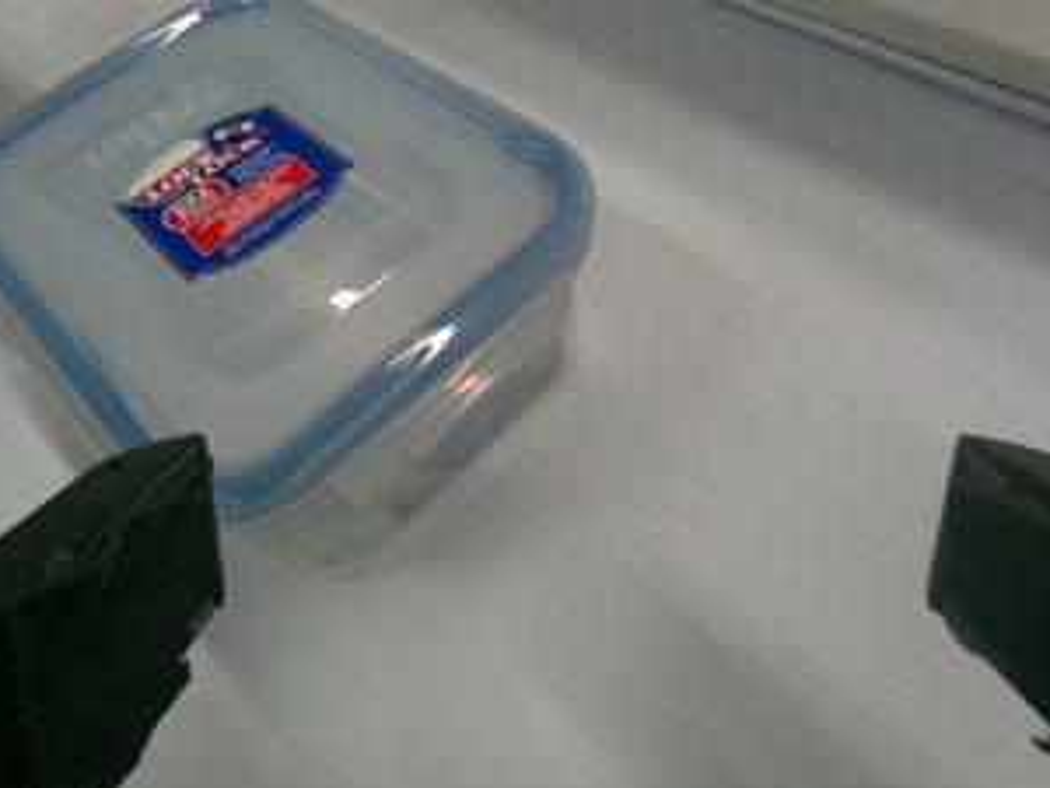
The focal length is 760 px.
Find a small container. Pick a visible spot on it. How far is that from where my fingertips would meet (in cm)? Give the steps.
Where the fingertips would meet: at (566, 464), depth ≈ 11.2 cm
Small container: at (271, 264), depth ≈ 12.9 cm
Forward = object depth − fingertip depth = 12.9 − 11.2 = 1.7 cm
Right of the fingertips ≈ -4.9 cm
Down from the fingertips ≈ -3.3 cm
Distance = √(forward² + right² + down²) = √(1.7² + (-4.9)² + (-3.3)²) = 6.1 cm
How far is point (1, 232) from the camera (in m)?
0.15
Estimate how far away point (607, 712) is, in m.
0.14
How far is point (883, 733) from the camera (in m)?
0.13
